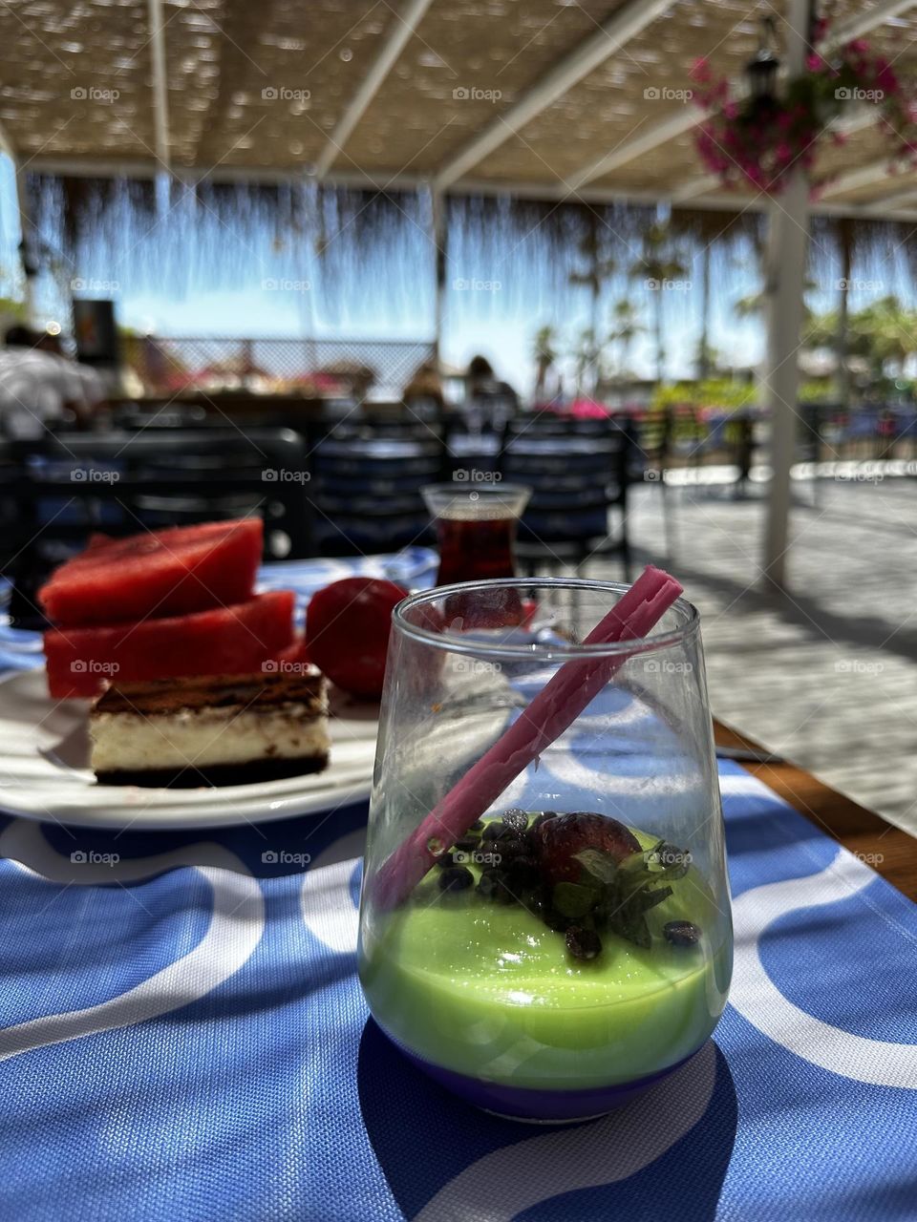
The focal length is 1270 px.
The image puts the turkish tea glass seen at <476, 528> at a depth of 57.3 cm.
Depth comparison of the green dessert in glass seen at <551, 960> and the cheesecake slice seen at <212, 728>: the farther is the cheesecake slice.
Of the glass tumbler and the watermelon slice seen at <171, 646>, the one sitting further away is the watermelon slice.
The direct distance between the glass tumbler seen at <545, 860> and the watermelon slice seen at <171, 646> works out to 20.7 cm.
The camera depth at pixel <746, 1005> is 30.7 cm.
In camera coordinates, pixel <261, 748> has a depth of 39.6 cm.
